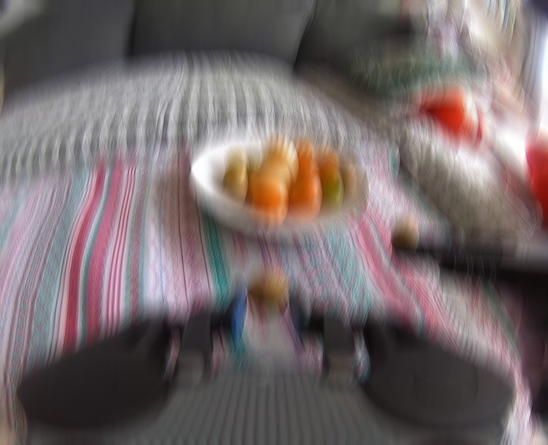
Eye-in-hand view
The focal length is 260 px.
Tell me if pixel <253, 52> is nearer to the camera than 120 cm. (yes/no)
yes
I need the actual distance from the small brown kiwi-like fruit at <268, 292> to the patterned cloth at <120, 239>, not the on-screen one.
17.6 cm
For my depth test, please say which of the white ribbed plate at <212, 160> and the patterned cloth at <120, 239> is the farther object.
the white ribbed plate
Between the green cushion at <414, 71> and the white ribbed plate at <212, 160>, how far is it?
49.0 cm
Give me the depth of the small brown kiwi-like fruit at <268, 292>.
14.5 cm
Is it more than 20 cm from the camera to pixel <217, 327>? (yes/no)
no
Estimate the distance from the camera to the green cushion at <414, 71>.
40.8 cm
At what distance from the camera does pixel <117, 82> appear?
47.1 cm
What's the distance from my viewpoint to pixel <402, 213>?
32.0 cm
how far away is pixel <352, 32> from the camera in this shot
65.7 cm
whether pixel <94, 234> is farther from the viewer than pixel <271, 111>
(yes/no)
no
